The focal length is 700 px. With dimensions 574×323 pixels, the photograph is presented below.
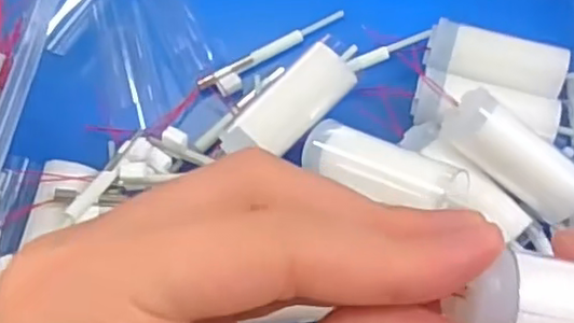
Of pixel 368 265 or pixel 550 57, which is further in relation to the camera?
pixel 550 57

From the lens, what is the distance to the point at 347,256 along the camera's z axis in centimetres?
12.0

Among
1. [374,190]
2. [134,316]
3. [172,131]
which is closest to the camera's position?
[134,316]

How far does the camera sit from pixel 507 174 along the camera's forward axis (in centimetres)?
22.3

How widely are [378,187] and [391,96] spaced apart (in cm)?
4.5

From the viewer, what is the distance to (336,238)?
0.396ft

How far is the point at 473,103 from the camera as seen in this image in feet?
0.723

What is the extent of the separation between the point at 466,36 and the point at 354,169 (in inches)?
2.74

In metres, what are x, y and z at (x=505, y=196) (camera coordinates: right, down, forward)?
(0.071, 0.011, 0.226)

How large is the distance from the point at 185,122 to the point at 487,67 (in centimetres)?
11.1

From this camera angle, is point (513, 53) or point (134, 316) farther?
point (513, 53)

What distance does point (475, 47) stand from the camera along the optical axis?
249 millimetres

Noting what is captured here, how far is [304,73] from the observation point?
0.231 m

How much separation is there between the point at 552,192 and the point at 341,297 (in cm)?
12.6

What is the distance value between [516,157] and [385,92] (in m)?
0.052

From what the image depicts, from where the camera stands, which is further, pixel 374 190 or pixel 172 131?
pixel 172 131

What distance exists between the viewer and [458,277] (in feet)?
0.411

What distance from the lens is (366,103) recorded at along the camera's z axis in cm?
24.7

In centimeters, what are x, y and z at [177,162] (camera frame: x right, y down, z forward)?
(-3.9, 0.0, 24.8)

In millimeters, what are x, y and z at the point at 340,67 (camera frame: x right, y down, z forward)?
(18, -32, 232)

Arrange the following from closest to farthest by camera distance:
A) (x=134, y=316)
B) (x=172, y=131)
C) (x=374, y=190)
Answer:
(x=134, y=316), (x=374, y=190), (x=172, y=131)

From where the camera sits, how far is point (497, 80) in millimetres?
248
